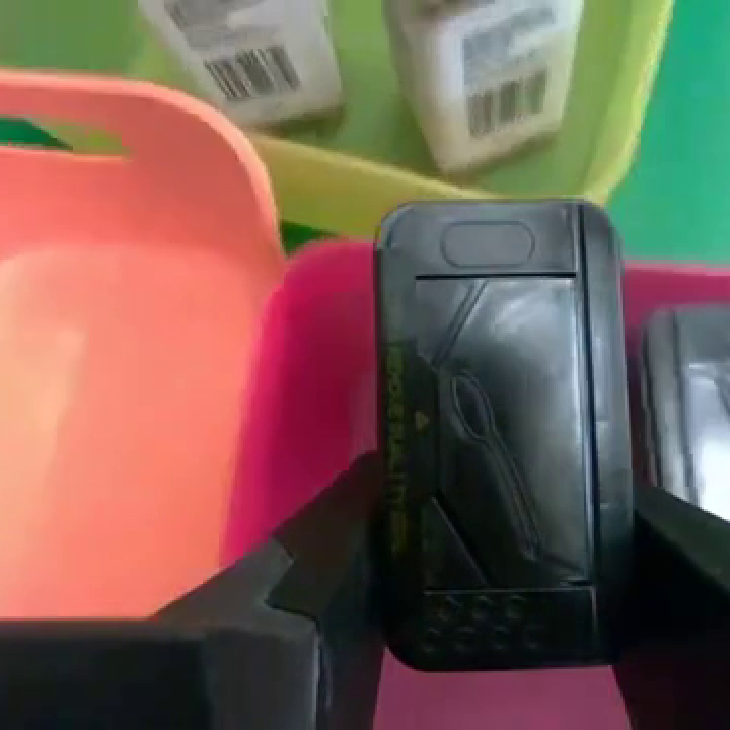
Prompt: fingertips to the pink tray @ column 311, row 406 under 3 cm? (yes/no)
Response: No.

